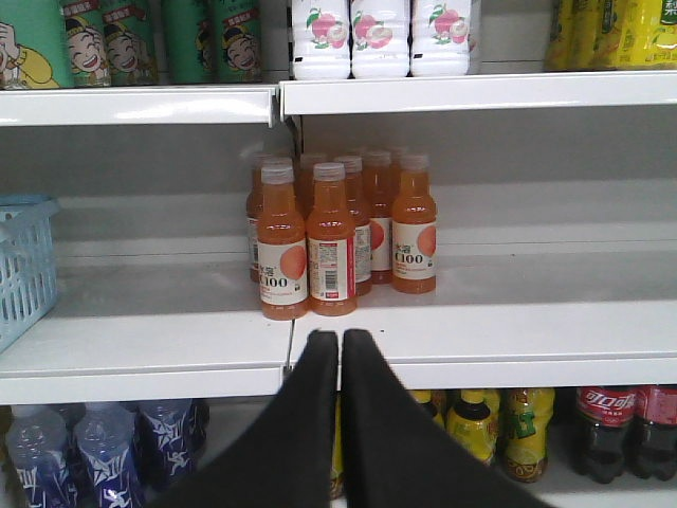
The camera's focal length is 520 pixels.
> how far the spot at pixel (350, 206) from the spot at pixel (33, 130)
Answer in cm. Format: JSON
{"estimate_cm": 52.5}
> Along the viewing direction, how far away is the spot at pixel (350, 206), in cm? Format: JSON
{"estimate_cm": 69.5}
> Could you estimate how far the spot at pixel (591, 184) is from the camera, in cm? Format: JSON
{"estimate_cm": 86.8}
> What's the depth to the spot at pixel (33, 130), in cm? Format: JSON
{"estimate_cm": 82.6}
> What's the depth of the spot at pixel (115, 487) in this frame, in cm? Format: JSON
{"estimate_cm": 69.7}
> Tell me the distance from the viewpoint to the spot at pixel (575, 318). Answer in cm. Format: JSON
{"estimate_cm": 66.6}
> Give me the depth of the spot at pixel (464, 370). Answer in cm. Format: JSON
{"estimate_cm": 57.4}
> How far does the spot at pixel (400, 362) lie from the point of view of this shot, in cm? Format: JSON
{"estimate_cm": 57.7}
